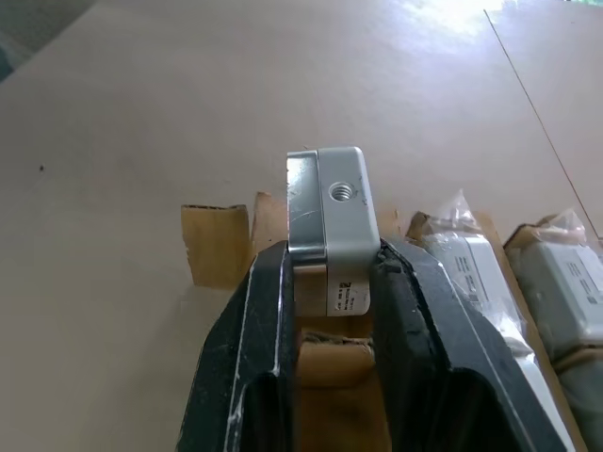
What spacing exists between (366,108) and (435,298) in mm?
203

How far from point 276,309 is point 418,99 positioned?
0.235 metres

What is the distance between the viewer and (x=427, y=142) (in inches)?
9.05

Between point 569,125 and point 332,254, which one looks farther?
point 569,125

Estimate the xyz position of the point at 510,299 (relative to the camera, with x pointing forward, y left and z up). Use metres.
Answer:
(0.114, -0.065, -0.023)

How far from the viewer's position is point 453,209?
5.59 inches

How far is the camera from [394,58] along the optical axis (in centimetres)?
29.2

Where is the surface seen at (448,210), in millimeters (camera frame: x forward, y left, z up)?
(142, -58, 6)

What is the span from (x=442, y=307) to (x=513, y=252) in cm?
10.0

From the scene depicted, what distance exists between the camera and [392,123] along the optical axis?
0.784 feet

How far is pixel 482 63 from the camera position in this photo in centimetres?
30.0

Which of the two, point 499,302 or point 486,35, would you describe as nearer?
point 499,302

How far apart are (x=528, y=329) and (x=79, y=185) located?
199 mm

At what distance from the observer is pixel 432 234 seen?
13.2 cm

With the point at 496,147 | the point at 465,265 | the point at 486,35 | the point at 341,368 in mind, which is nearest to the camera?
the point at 341,368

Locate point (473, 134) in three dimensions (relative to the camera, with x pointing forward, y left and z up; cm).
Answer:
(24.0, -11.3, 5.9)

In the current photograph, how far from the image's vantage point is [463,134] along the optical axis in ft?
0.784

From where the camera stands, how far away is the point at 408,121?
242mm

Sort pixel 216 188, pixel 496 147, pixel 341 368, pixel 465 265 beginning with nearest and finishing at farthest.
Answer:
pixel 341 368 → pixel 465 265 → pixel 216 188 → pixel 496 147

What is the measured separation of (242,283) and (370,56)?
0.267 meters

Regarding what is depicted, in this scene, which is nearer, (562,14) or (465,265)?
(465,265)

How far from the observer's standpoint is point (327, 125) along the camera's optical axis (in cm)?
23.1

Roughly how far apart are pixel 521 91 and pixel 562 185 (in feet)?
0.330
